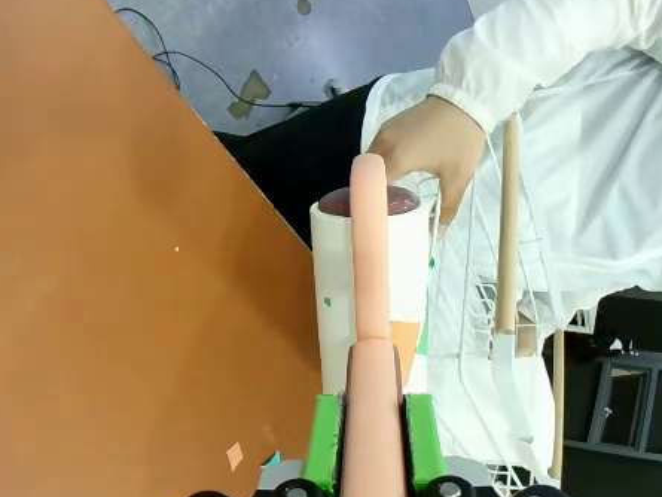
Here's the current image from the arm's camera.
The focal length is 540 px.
distance camera to point (275, 301) - 0.614 m.
d(point (78, 354), point (243, 107)) - 1.417 m.
point (275, 301) ↔ point (116, 149) distance - 0.262 m.
point (244, 430) range from camera - 0.572 m.
camera-to-point (275, 255) distance - 0.611 m.
point (363, 26) depth estimate - 2.296 m.
lens-to-point (116, 149) distance - 0.431 m.
straight-line distance point (363, 26) to point (244, 430) - 2.117 m.
